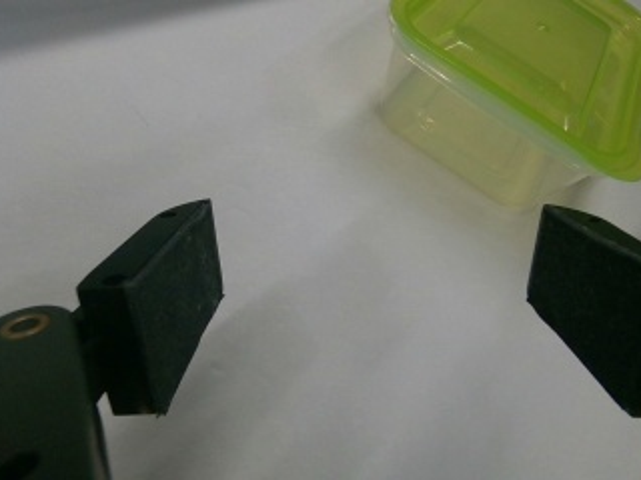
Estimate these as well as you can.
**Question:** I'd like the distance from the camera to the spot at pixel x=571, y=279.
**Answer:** approximately 89 mm

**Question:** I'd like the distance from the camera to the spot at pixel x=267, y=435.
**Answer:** approximately 119 mm

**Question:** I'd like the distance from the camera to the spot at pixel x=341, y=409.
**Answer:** approximately 128 mm

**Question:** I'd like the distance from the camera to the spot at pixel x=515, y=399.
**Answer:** approximately 145 mm

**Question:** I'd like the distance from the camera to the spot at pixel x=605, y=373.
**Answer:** approximately 80 mm

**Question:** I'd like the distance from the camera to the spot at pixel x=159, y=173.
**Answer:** approximately 155 mm

